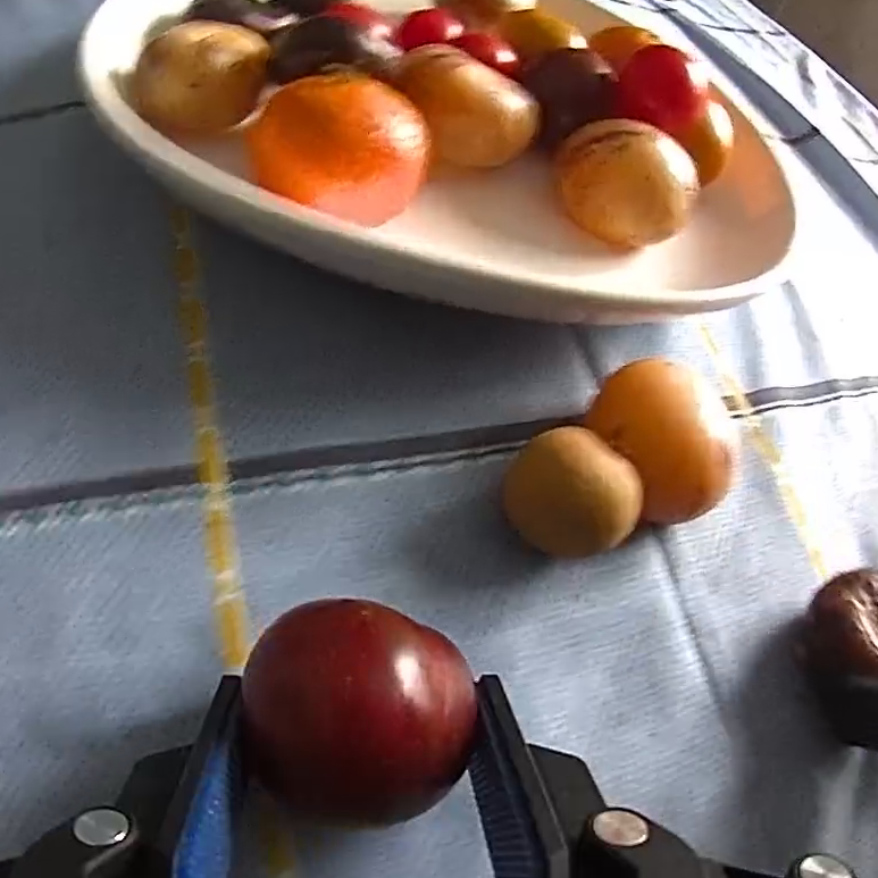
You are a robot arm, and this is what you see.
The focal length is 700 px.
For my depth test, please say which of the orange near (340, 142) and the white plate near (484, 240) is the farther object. The white plate.
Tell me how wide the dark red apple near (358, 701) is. 3.6cm.
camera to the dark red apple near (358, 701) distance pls 9.7cm.
